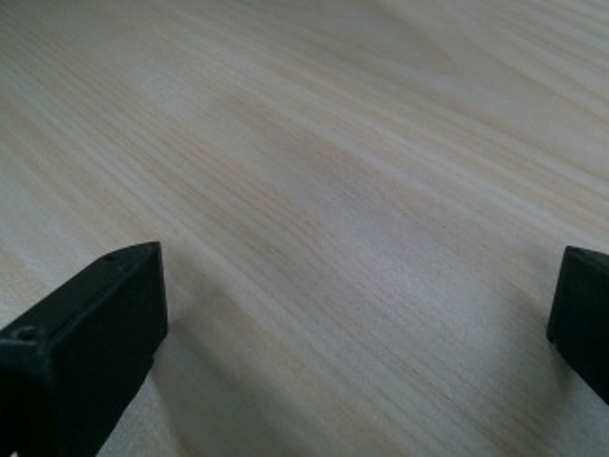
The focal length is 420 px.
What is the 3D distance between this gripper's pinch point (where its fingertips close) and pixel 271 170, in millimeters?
34

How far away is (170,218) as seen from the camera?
0.382 ft

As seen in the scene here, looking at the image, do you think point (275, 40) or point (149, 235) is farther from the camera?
point (275, 40)

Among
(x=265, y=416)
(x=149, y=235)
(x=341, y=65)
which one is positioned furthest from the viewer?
(x=341, y=65)

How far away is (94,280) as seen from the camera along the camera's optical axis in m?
0.063

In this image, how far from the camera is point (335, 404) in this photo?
95 millimetres

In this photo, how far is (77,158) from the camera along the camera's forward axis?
12.6 cm

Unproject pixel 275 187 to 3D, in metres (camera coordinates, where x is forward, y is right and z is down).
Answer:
(0.120, -0.008, -0.012)

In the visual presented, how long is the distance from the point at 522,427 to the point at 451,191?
62 mm

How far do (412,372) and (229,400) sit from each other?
4.3cm

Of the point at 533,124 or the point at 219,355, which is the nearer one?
the point at 219,355

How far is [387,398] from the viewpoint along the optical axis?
95 millimetres

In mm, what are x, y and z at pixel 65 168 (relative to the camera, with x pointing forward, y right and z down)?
(125, -71, -18)

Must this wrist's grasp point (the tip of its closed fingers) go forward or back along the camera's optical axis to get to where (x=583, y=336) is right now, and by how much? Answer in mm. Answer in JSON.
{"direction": "back", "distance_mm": 35}

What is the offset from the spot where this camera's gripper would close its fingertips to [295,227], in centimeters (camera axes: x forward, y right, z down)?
(0.2, -1.4, -0.7)

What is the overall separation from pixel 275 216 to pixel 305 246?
1.3 centimetres

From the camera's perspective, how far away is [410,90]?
135 mm

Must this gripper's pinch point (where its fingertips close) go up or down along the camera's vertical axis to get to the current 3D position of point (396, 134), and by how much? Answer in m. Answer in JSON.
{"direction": "up", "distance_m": 0.036}

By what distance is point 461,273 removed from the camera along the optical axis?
4.23 inches

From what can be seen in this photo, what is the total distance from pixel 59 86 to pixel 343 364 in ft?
0.421

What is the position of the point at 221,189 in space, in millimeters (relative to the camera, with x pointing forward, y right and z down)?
(120, -24, -11)

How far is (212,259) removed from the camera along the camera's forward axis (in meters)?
0.111

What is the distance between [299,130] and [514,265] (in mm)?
73

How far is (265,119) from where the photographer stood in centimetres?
13.1

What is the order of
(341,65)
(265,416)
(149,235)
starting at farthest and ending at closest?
1. (341,65)
2. (149,235)
3. (265,416)

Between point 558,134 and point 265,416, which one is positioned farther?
point 558,134

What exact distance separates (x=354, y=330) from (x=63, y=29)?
14.9 cm
